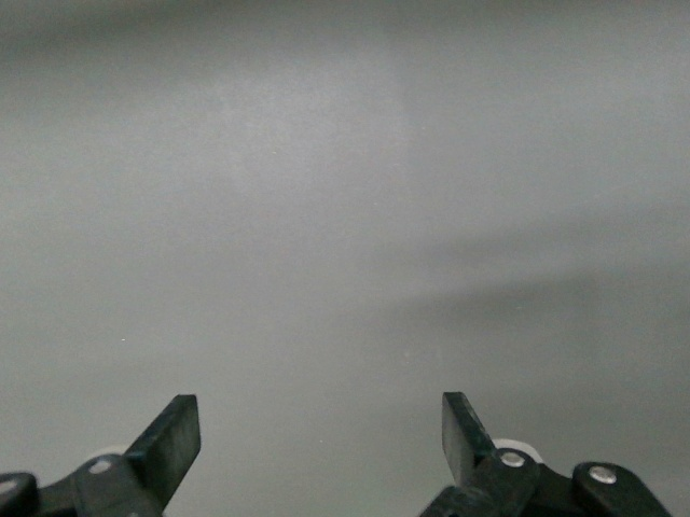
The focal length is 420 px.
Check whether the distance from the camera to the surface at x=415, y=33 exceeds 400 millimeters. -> Yes.
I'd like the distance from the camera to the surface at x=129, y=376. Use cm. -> 60.3 centimeters.
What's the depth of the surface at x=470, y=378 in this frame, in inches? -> 22.2 inches.
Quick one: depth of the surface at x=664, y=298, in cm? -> 52.0 centimeters.
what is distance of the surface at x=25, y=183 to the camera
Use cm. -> 54.8 centimeters.
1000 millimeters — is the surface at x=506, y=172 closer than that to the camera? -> Yes.
